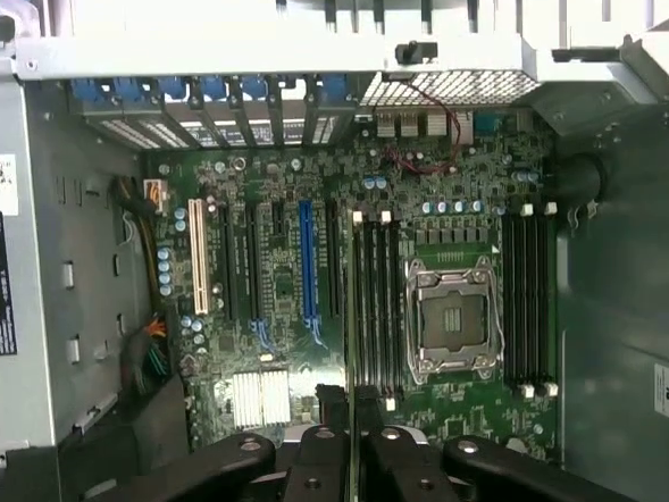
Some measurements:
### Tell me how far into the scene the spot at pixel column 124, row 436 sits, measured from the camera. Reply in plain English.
Roughly 23.0 centimeters from the viewpoint.

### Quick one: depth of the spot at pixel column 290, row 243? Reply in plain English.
I'd say 35.5 centimeters.

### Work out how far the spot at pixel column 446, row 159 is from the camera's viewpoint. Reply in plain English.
It's about 36.4 centimeters away.

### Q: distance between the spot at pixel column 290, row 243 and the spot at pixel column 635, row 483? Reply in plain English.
Best guess: 29.1 centimeters.

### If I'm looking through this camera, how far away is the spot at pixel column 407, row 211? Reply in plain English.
Depth: 36.3 centimeters.

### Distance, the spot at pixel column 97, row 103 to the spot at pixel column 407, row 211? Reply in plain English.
Roughly 22.9 centimeters.

